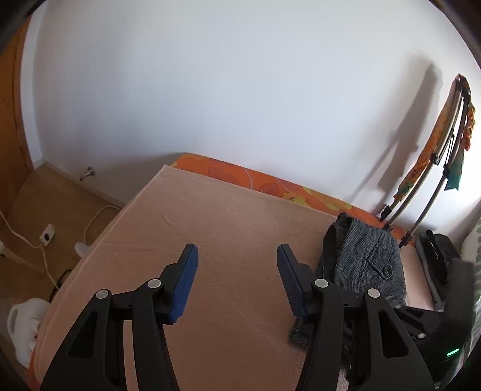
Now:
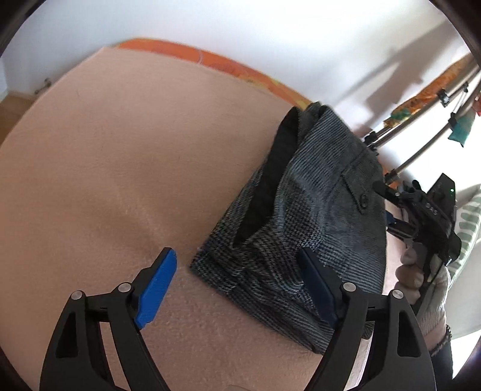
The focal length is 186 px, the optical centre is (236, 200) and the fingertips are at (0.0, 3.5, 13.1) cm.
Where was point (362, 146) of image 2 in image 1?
[380, 232]
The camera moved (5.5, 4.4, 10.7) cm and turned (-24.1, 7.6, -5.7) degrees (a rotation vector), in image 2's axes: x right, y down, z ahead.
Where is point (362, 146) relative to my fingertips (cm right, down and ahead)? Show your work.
Same point in image 1: (380, 232)
Lens distortion: too large to triangulate
Depth ~ 21.5 cm
Right of the camera ~ 18.3 cm
Down from the camera ~ -7.8 cm
Offset = (right, down, depth) - fingertips = (18.3, -7.8, 21.5) - (0.0, 3.5, 13.1) = (18.3, -11.3, 8.4) cm
Would the fingertips close on that exact spot? no
